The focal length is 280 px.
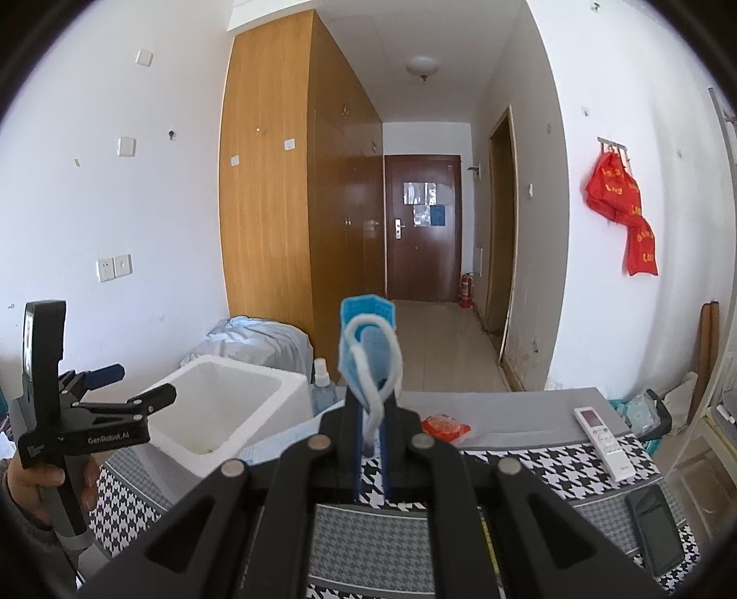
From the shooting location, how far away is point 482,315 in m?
2.954

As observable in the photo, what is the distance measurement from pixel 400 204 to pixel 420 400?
3.493m

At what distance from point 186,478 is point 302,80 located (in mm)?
1694

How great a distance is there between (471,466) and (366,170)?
112.13 inches

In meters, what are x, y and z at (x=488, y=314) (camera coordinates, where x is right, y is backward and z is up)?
(1.220, -2.694, -0.012)

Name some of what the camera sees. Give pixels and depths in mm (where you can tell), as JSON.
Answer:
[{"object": "dark phone", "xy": [653, 530]}, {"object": "red packet", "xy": [445, 425], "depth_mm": 413}, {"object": "spray bottle", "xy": [321, 388], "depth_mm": 425}, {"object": "white remote", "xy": [602, 435]}, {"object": "blue face mask", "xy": [368, 341], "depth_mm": 96}]

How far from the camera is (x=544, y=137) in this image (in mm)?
1085

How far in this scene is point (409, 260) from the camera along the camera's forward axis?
3789 millimetres

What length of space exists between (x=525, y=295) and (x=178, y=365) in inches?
82.29

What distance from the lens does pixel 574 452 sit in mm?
326

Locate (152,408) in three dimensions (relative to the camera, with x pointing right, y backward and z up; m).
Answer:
(-0.170, -0.163, -0.074)

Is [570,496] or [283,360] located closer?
[570,496]

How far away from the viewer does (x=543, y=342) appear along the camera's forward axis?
132.8 cm

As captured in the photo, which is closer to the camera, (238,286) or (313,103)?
(313,103)

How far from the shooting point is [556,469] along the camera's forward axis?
0.998 ft

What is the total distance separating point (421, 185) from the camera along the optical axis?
3461 millimetres

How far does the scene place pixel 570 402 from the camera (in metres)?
0.448

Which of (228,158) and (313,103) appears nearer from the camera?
(313,103)
